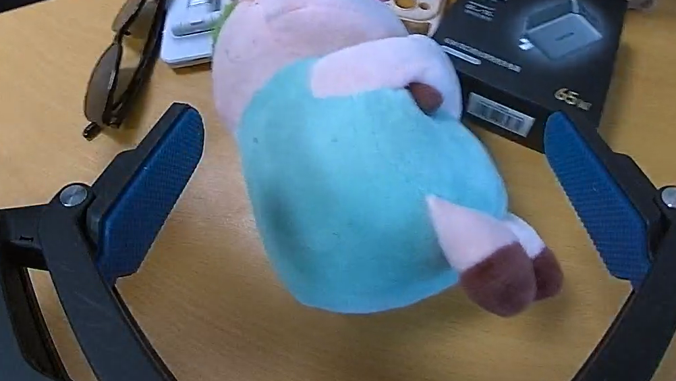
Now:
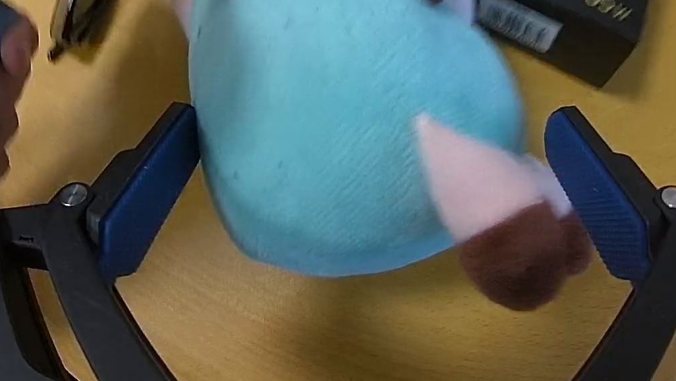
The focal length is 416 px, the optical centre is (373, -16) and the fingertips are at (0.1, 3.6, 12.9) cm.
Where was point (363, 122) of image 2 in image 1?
[391, 204]
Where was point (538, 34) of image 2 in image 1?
[516, 124]
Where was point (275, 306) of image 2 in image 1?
[312, 347]
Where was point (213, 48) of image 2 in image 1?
[271, 156]
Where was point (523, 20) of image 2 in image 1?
[505, 113]
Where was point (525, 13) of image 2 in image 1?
[506, 109]
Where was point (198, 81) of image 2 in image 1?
[254, 178]
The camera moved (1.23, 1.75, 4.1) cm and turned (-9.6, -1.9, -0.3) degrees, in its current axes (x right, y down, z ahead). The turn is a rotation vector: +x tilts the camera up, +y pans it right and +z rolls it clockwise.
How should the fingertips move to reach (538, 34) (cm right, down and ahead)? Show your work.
Match in image 1: (516, 124)
Lens distortion: too large to triangulate
Estimated depth ≈ 16.1 cm
Right of the camera ≈ 6.8 cm
Down from the camera ≈ 2.1 cm
Offset = (right, down, depth) - fingertips = (6.8, 2.1, 16.1) - (0.1, 3.6, 12.9) = (6.7, -1.5, 3.2) cm
If I closed now, would that point be between the fingertips? no
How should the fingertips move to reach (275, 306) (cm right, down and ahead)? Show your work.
Match in image 1: (312, 347)
Lens distortion: too large to triangulate
Estimated depth ≈ 12.0 cm
Right of the camera ≈ -3.7 cm
Down from the camera ≈ 12.2 cm
Offset = (right, down, depth) - fingertips = (-3.7, 12.2, 12.0) - (0.1, 3.6, 12.9) = (-3.8, 8.6, -0.9) cm
If I closed now, would that point be between the fingertips? no
